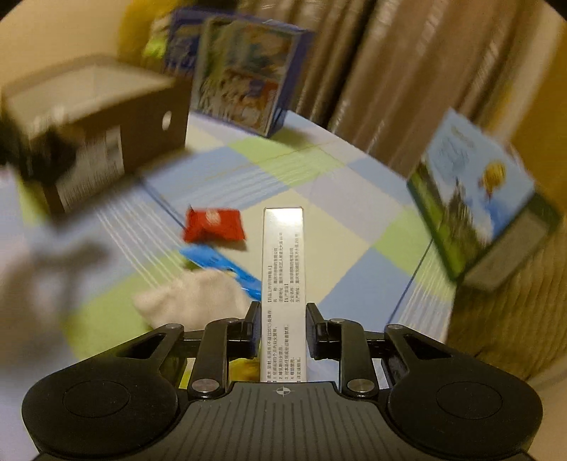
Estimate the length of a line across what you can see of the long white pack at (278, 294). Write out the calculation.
Real size ~ 2.2 cm
Opposite edges: (262, 294), (305, 294)
Size in pixels = 305 - 262 = 43 px
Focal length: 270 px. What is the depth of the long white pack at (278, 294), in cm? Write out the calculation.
Distance = focal length * real size / size in pixels = 270 * 2.2 / 43 = 13.8 cm
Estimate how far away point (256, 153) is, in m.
0.438
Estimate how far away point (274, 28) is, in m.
0.332
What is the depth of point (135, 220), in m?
0.271
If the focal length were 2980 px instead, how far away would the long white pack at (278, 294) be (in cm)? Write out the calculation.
Distance = focal length * real size / size in pixels = 2980 * 2.2 / 43 = 152.5 cm
